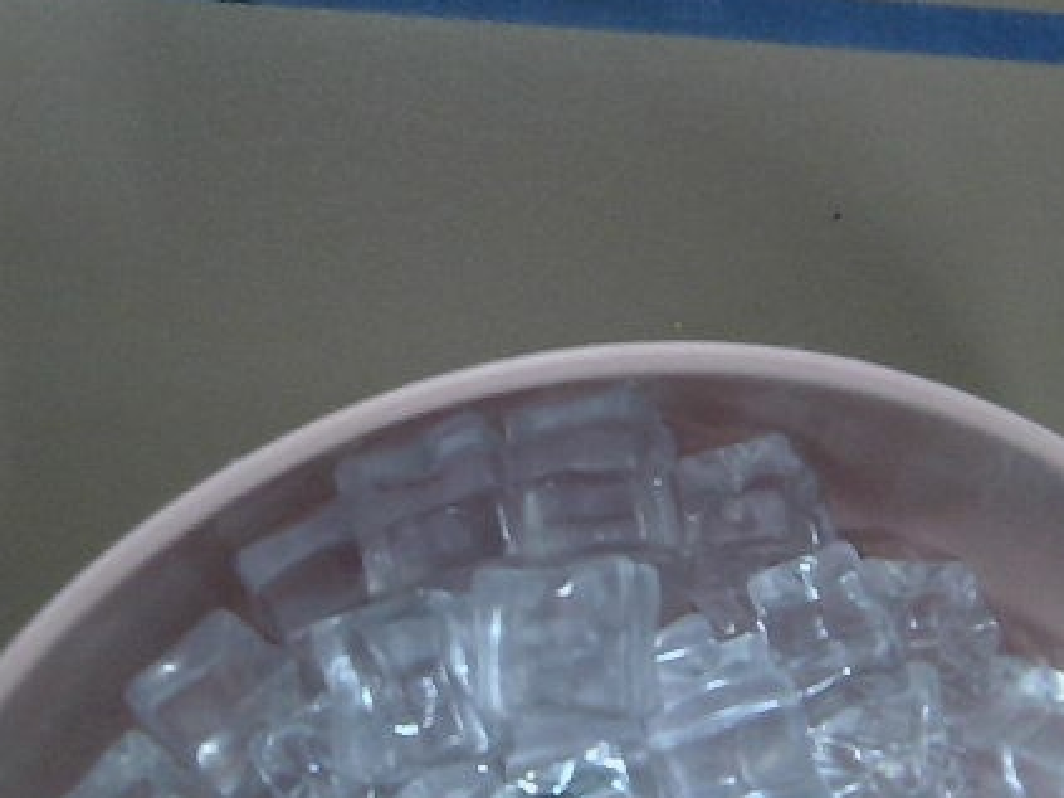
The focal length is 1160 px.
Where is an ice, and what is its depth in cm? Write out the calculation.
Pixel: (589, 456)
Edges: (507, 475), (671, 468)
Size in the image = sqrt((671 - 507)**2 + (475 - 468)**2) = 164 px
Real size ~ 2.6 cm
Depth = focal length * real size / size in the image = 1160 * 2.6 / 164 = 18.4 cm
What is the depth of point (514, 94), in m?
0.227
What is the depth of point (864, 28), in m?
0.230
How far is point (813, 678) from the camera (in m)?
0.181
